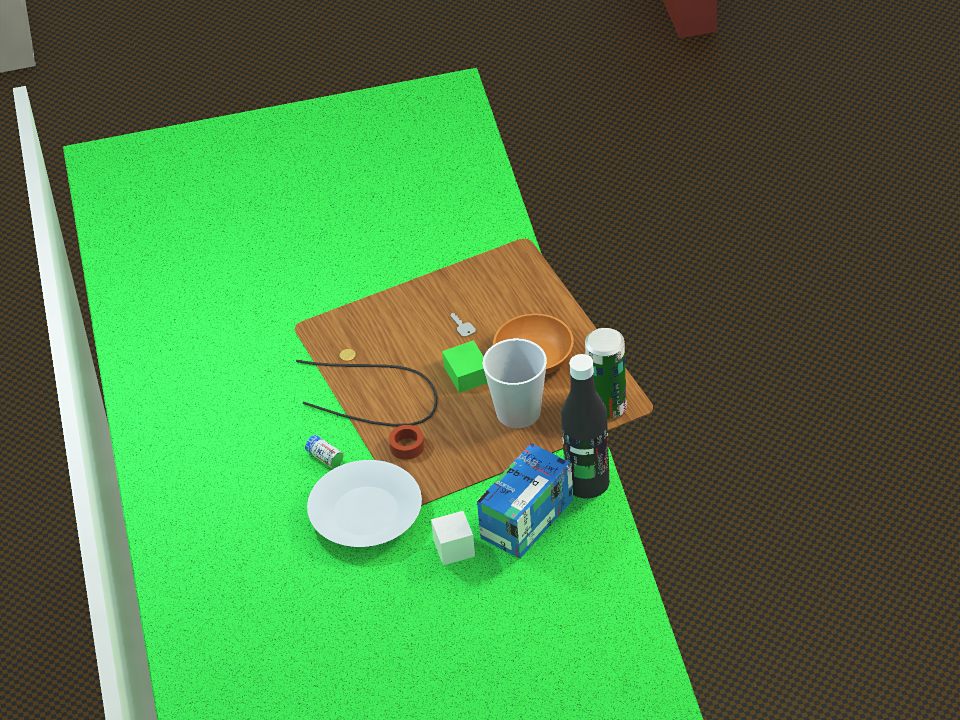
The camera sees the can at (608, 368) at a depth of 3.52 meters.
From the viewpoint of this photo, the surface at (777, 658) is 4.32 meters away.
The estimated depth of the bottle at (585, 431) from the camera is 3.41 meters.
